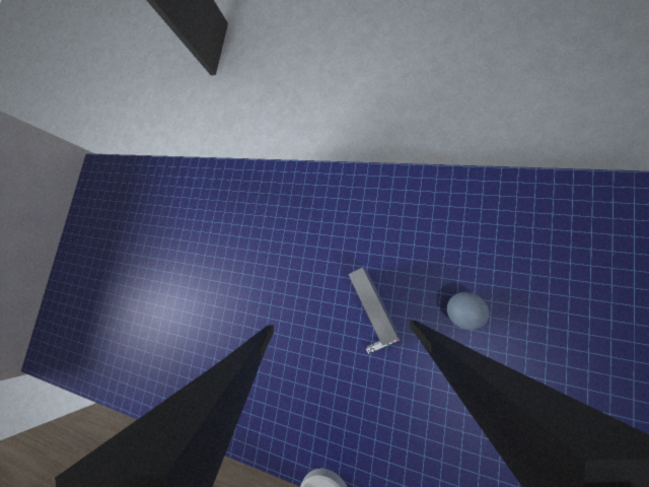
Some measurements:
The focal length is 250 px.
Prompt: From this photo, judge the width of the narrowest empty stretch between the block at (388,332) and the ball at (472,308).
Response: 3.3 in.

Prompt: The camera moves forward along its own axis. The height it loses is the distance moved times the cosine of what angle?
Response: 18 degrees.

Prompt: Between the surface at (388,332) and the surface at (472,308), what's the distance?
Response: 5.0 in.

